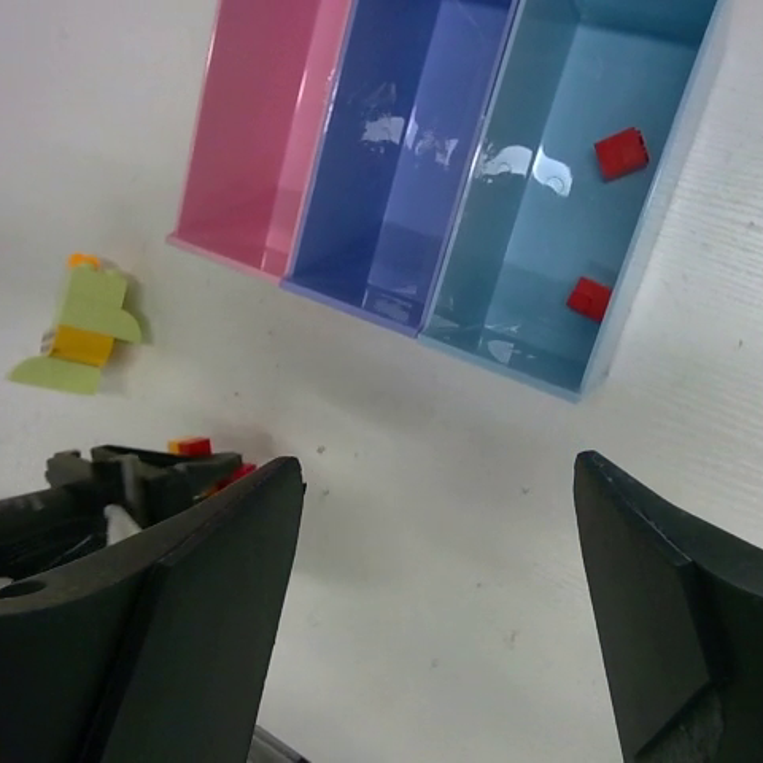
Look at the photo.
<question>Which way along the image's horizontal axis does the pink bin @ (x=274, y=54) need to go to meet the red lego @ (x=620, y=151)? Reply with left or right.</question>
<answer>right</answer>
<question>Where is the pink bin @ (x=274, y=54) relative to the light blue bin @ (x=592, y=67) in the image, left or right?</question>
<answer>left</answer>
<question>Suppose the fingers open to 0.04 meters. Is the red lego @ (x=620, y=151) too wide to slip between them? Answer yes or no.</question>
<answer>no</answer>
